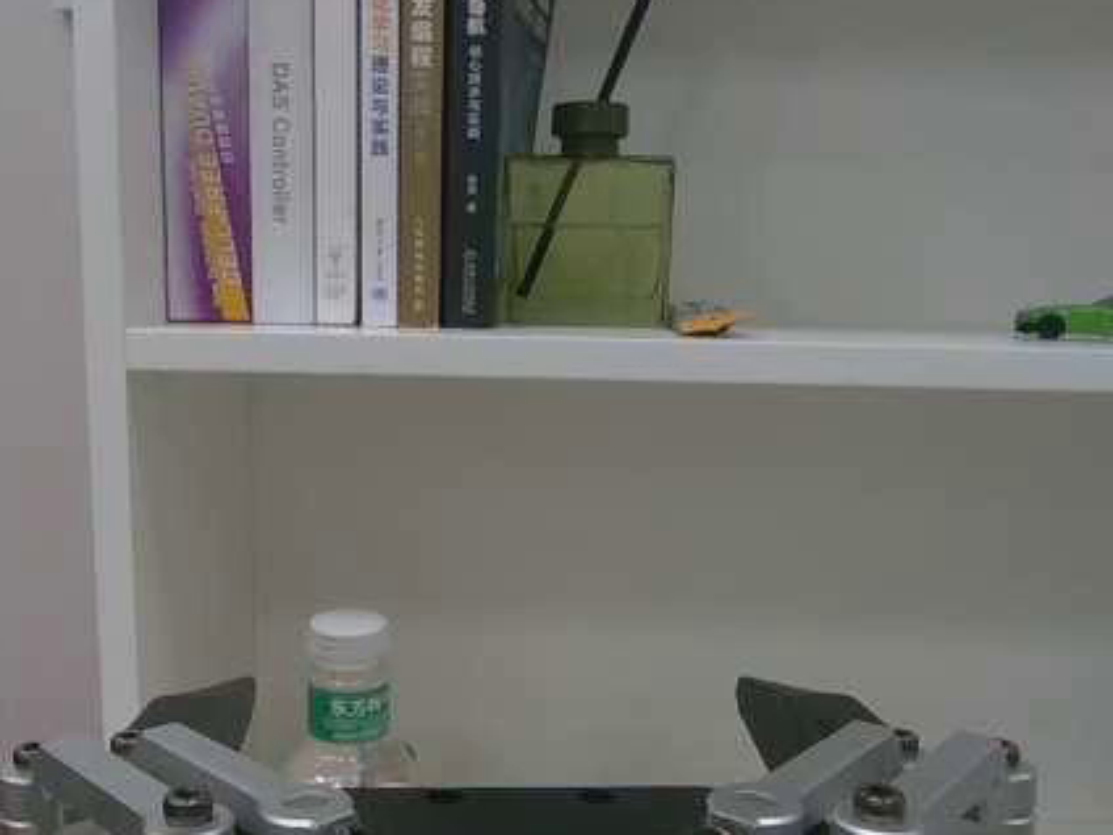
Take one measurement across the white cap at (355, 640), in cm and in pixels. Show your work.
Physical size ≈ 3.9 cm
Endpoints: (308, 640), (389, 640)
Apparent size = 389 - 308 = 81 px
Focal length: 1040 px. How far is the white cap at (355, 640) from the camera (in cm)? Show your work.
Depth = focal length * physical size / apparent size = 1040 * 3.9 / 81 = 50.1 cm
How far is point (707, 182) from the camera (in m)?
0.665
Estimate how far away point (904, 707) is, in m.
0.720
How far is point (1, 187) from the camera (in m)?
0.695
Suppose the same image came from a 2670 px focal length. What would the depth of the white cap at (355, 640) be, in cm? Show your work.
Depth = focal length * physical size / apparent size = 2670 * 3.9 / 81 = 128.6 cm
